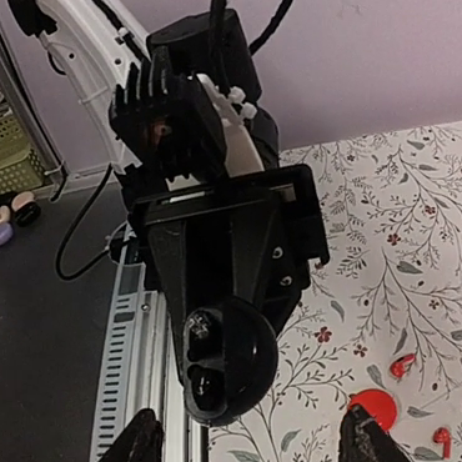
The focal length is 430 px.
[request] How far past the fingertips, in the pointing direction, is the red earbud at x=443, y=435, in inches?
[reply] about 5.9 inches
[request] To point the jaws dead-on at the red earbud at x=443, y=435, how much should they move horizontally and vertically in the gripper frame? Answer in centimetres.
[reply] 19.1 centimetres right / 25.3 centimetres down
